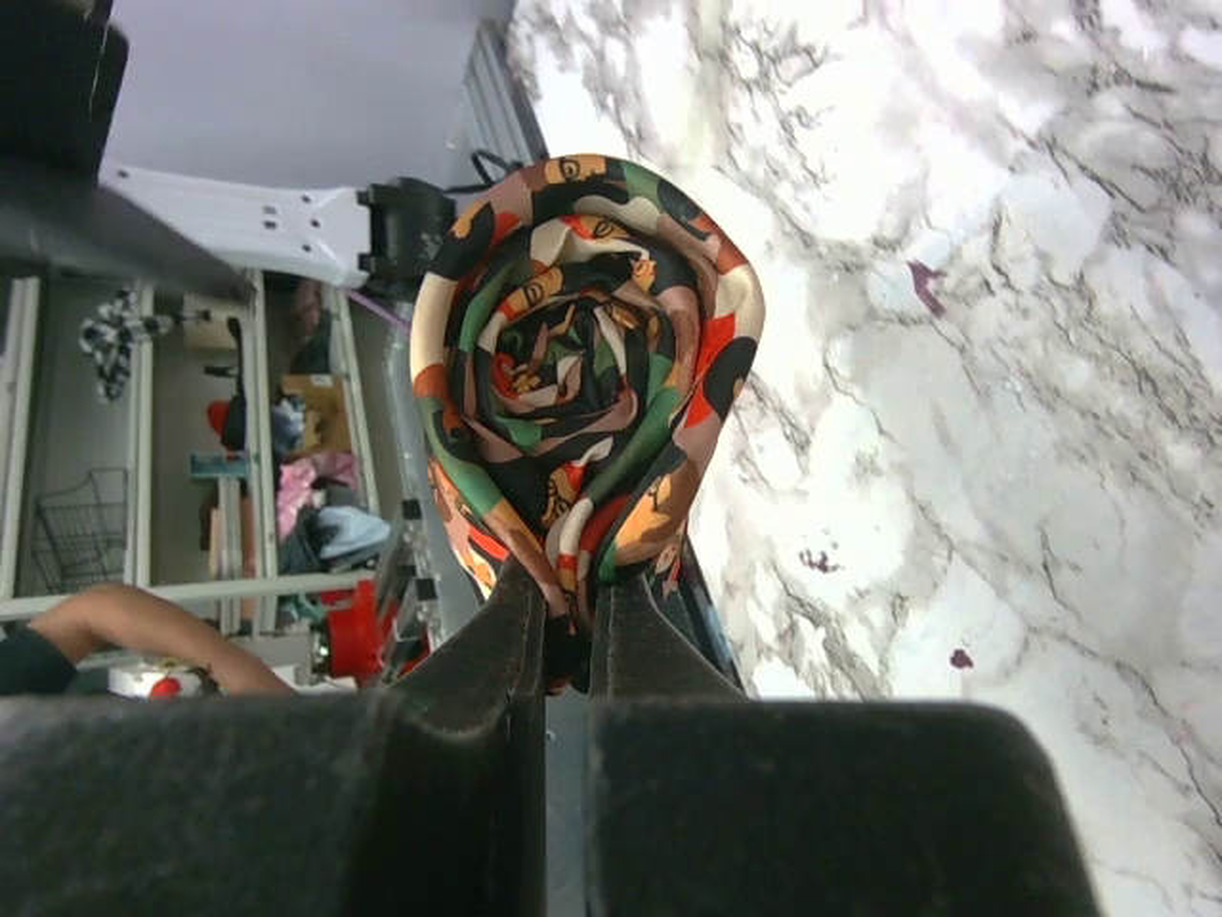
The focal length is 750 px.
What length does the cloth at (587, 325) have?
around 0.073 metres
